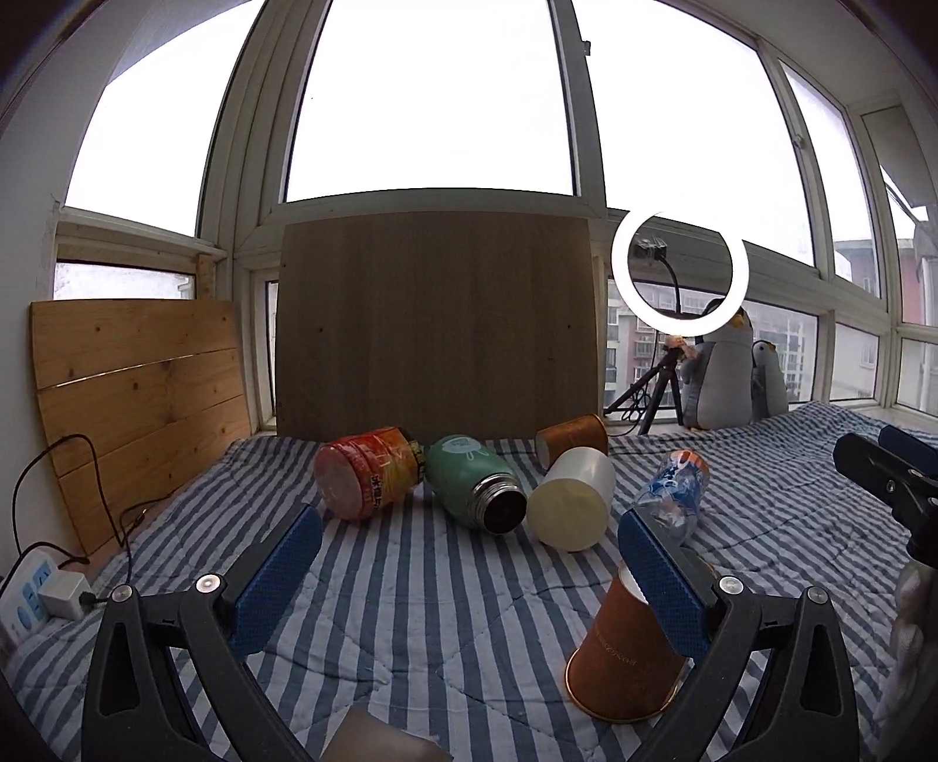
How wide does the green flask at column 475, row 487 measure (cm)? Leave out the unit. 7.5
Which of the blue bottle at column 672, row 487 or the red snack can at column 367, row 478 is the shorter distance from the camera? blue bottle
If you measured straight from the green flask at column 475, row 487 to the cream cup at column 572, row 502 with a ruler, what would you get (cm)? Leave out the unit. 8.6
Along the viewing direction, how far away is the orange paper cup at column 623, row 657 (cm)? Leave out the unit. 12.5
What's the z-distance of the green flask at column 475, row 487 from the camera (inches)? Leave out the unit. 12.3
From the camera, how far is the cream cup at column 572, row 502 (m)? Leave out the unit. 0.288
